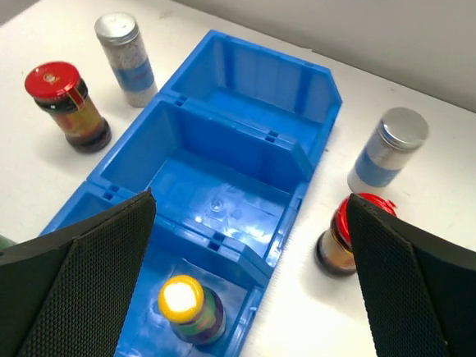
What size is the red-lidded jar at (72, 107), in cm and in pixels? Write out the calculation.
True size ≈ 14.1 cm
Endpoints: (41, 66), (102, 146)
Apparent size = √((102 − 41)² + (146 − 66)²) = 101 px
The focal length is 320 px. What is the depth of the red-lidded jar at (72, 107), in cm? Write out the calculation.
Depth = focal length × true size / apparent size = 320 × 14.1 / 101 = 44.7 cm
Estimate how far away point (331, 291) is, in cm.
42.5
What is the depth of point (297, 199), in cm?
43.2
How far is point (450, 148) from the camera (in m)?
0.558
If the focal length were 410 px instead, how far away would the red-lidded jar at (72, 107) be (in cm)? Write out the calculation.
Depth = focal length × true size / apparent size = 410 × 14.1 / 101 = 57.2 cm
